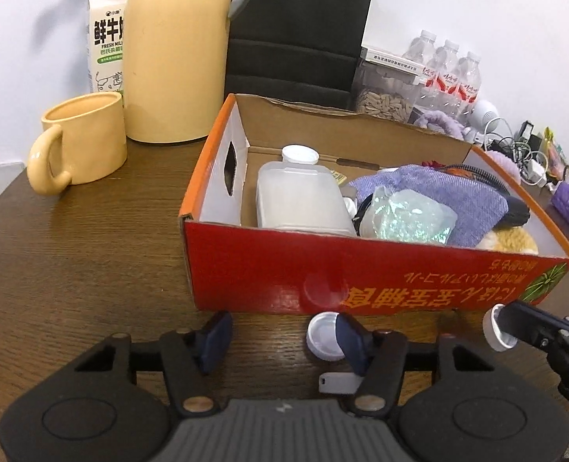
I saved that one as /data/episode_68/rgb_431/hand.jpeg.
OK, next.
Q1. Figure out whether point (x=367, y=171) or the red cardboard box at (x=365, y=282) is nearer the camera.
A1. red cardboard box at (x=365, y=282)

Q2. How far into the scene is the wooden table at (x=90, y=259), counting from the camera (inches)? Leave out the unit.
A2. 7.2

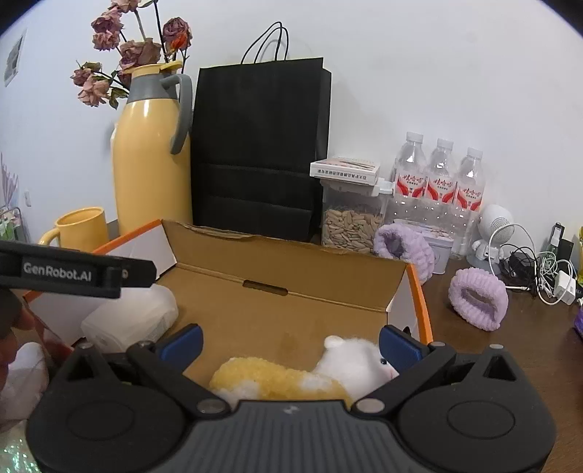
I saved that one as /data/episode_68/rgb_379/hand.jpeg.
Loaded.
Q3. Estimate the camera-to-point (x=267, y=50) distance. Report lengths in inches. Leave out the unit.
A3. 17.3

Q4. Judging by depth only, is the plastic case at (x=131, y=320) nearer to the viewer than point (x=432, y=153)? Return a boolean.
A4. true

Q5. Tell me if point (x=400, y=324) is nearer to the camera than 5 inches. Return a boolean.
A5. false

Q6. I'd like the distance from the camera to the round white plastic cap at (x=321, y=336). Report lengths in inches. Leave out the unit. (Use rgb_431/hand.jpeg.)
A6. 6.2

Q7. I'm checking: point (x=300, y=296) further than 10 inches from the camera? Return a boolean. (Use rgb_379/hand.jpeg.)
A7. true

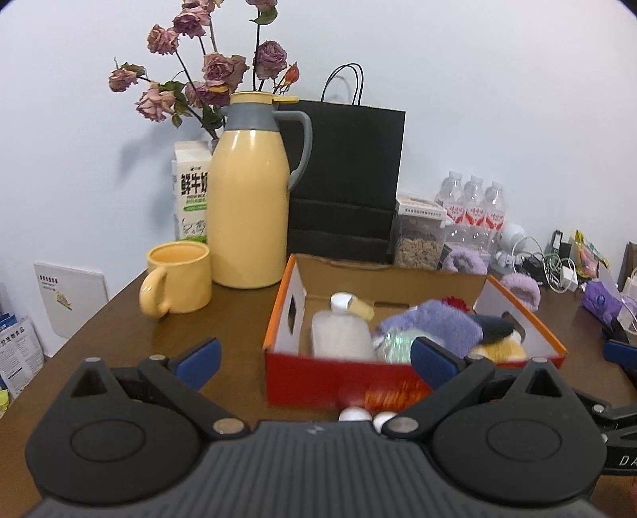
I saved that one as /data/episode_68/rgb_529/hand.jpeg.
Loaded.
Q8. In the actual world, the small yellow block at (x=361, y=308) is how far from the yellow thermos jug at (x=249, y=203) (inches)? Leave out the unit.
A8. 8.8

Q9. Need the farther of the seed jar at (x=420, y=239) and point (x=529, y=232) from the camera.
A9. point (x=529, y=232)

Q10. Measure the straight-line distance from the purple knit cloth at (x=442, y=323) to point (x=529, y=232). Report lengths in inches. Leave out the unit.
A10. 24.7

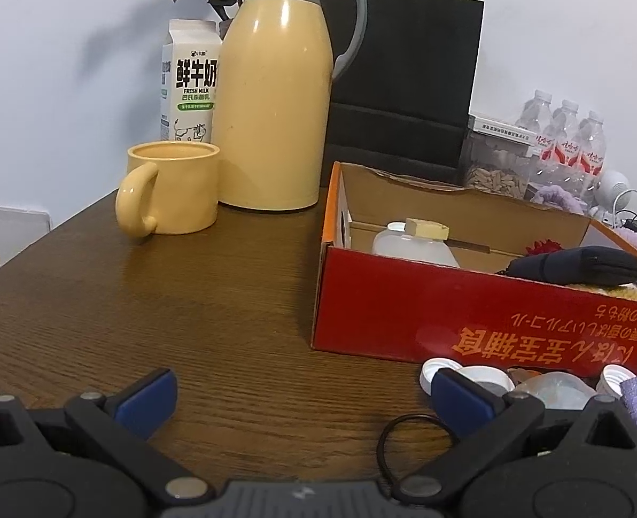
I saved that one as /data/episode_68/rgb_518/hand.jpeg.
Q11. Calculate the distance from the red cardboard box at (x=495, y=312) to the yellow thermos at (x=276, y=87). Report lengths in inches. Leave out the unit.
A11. 12.4

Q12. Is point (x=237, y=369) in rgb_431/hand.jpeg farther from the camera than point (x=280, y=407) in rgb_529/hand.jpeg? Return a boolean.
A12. false

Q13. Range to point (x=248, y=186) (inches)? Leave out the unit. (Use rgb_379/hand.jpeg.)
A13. 18.4

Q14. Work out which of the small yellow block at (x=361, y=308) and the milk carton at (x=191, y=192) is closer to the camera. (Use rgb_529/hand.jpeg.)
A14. small yellow block

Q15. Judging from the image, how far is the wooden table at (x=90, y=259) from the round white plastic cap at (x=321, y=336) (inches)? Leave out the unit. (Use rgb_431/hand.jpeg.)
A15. 6.8

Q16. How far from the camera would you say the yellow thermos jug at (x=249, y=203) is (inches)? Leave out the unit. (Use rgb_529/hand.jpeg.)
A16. 16.7

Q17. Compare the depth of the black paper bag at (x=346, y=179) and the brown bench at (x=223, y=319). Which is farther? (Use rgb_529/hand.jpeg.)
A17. black paper bag

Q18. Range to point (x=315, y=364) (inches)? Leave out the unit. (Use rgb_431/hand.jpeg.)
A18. 6.0

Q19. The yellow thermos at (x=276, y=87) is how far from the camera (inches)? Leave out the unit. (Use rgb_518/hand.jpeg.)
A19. 15.6

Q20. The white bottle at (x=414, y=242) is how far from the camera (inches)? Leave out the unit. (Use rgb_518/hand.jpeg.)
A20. 12.0

